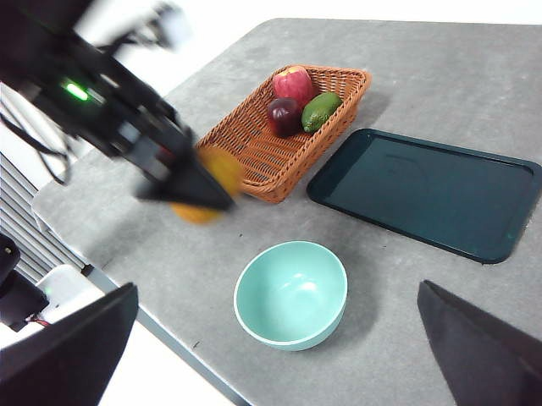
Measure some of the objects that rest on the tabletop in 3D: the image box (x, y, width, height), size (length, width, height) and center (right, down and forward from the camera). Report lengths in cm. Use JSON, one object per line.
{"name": "mint green bowl", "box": [234, 241, 113, 110], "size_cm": [11.8, 11.6, 5.8], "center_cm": [2.8, 10.4, 40.9]}

